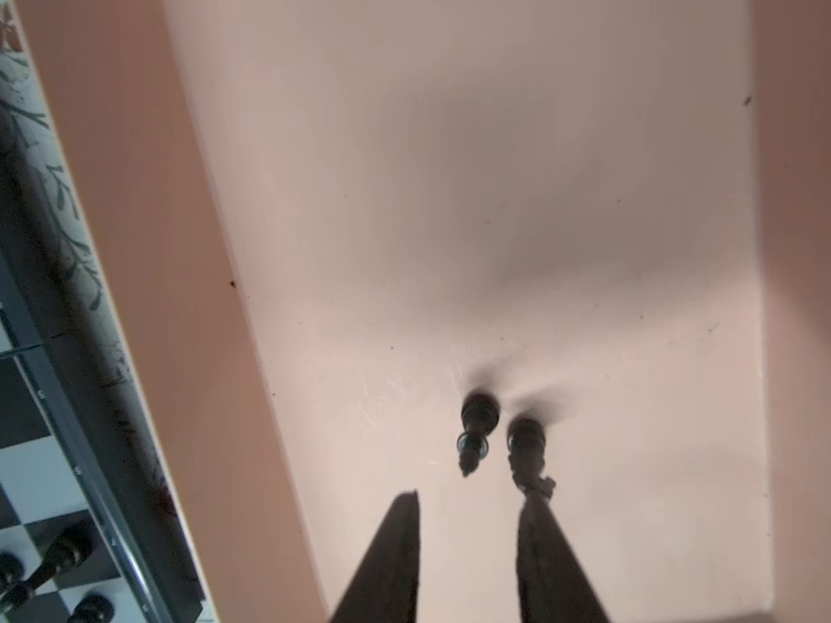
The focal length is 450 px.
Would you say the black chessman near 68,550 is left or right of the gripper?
Left
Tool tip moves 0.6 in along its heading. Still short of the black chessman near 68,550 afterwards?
Yes
